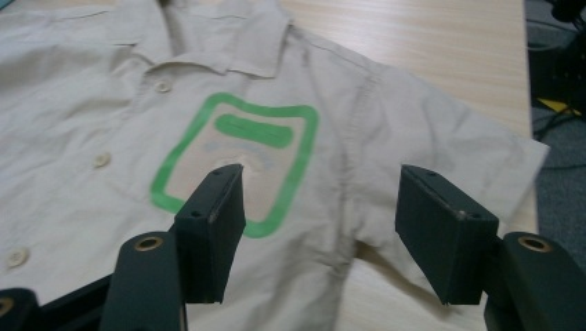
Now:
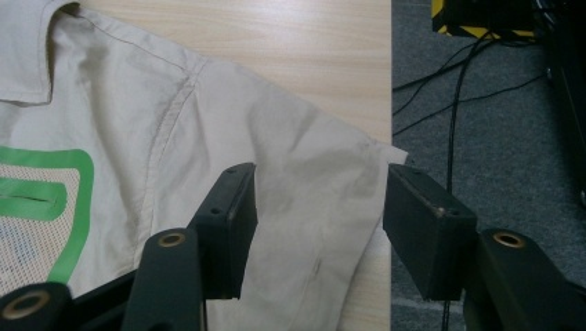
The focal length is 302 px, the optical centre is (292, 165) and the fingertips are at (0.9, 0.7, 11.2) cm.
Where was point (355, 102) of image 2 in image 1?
[500, 109]
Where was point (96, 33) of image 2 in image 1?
[303, 40]
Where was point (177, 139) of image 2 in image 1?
[369, 111]
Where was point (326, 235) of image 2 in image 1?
[485, 190]
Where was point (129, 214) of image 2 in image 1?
[342, 149]
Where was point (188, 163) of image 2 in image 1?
[377, 128]
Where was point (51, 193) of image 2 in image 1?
[281, 131]
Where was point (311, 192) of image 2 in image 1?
[468, 162]
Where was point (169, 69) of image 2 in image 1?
[357, 68]
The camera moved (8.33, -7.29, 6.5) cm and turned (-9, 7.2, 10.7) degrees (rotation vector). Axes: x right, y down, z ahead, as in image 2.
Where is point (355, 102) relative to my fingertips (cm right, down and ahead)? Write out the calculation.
In image 1: (500, 109)
Lens distortion: small
With the camera's turn undone = (500, 109) rotated by (9, -7.2, -10.7) degrees = (440, 30)
Shift in x = 440 - 355 = 85 px
Pixels from centre = 440 - 292 = 148 px
Depth = (focal length * move right - pixels from centre * move ahead) / shift = (302 * 8.33 - 148 * 6.5) / 85 = (2515.66 - 962) / 85 = 1553.66 / 85 = 18.3 cm
Right of the camera = (x - centre x) * depth / focal length = (355 - 292) * 18.3 / 302 = 3.8 cm
Down from the camera = (y - centre y) * depth / focal length = (102 - 165) * 18.3 / 302 = -3.8 cm
From the fingertips = (right, down, depth) - fingertips = (3.8, -3.8, 18.3) - (0.9, 0.7, 11.2) = (2.9, -4.5, 7.1) cm
Between the fingers? no
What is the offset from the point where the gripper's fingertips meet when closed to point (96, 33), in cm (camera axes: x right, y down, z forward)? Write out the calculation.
In image 1: (303, 40)
Lens distortion: small
With the camera's turn undone = (303, 40) rotated by (9, -7.2, -10.7) degrees = (234, -17)
Shift in x = 234 - 96 = 138 px
Pixels from centre = 234 - 292 = -58 px
Depth = (focal length * move right - pixels from centre * move ahead) / shift = (302 * 8.33 - (-58) * 6.5) / 138 = (2515.66 - (-377)) / 138 = 2892.66 / 138 = 21.0 cm
Right of the camera ≈ -13.8 cm
Down from the camera ≈ -9.3 cm
From the fingertips = (right, down, depth) - fingertips = (-13.8, -9.3, 21.0) - (0.9, 0.7, 11.2) = (-14.7, -10.0, 9.8) cm
Between the fingers? no
